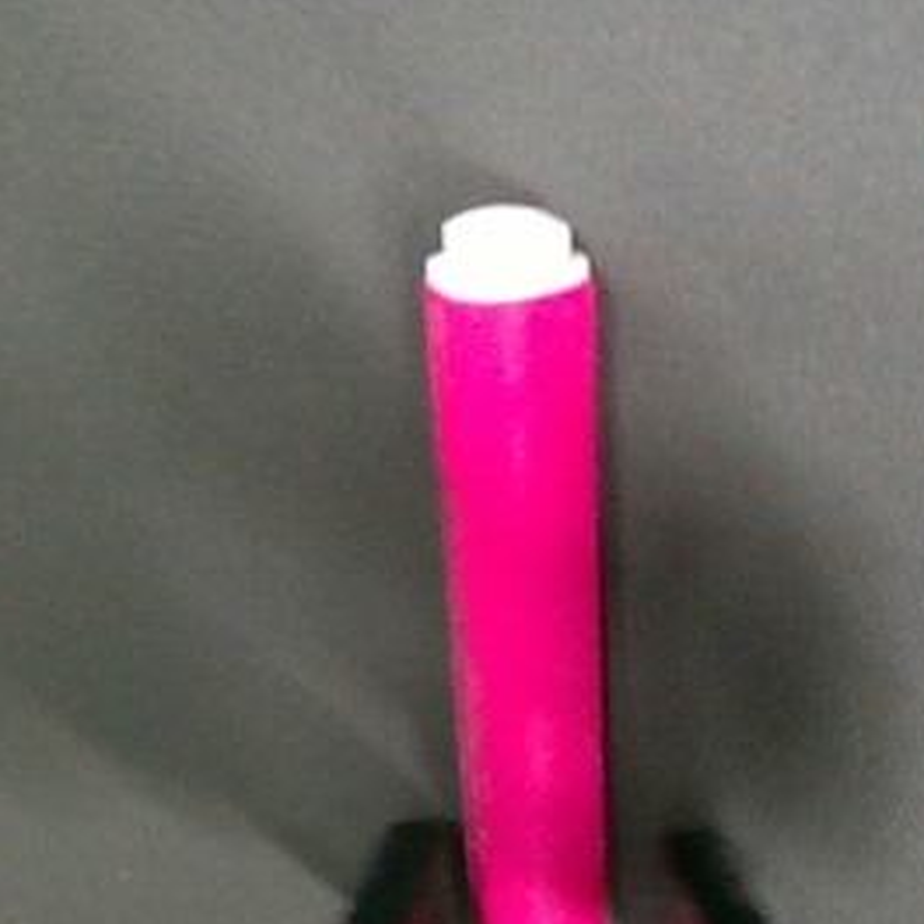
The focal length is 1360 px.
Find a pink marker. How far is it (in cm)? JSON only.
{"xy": [509, 278], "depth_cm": 11.9}
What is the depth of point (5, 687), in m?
0.160
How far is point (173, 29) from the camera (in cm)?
12.8
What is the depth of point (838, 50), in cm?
12.1
